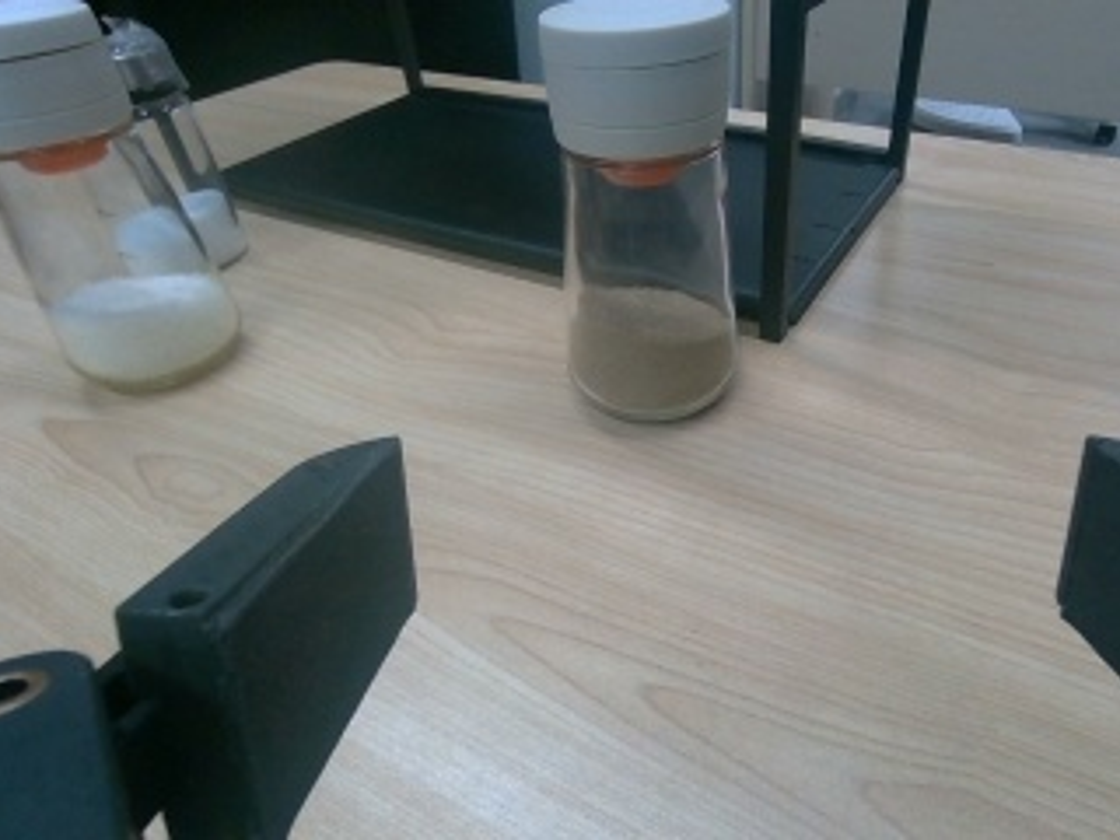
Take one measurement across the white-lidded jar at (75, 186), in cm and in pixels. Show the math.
True size ≈ 5.4 cm
Endpoints: (5, 220), (147, 152)
Size in pixels = √((147 − 5)² + (220 − 152)²) = 157 px
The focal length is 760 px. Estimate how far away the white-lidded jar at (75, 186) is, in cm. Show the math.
Distance from the camera = focal length × true size / size in pixels = 760 × 5.4 / 157 = 26.1 cm
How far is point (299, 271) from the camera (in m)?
0.40
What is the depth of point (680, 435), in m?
0.29
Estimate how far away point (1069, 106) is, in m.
1.44
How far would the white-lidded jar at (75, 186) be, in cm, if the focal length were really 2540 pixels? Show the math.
Distance from the camera = focal length × true size / size in pixels = 2540 × 5.4 / 157 = 87.4 cm
